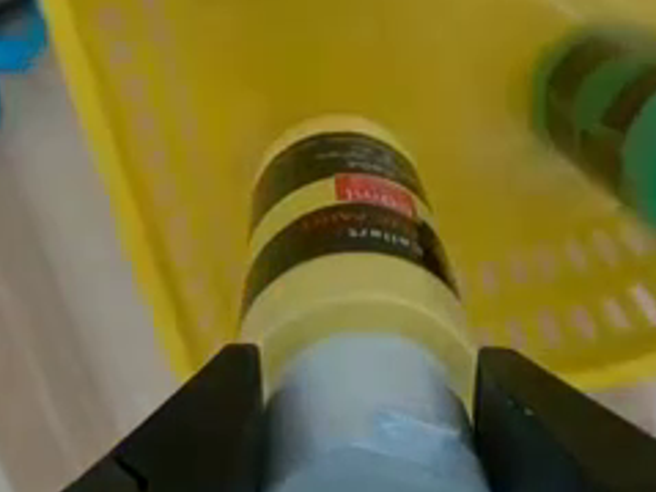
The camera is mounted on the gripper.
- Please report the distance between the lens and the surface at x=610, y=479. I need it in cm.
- I'd estimate 7.3 centimeters.
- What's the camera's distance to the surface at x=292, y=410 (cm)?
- It's roughly 9.9 centimeters from the lens.
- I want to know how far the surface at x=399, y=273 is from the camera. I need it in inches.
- Depth: 4.7 inches.
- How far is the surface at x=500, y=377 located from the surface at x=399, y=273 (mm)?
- roughly 27 millimeters
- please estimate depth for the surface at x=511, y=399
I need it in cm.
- Its depth is about 9.0 centimeters.
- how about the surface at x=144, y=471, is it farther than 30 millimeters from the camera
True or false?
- true
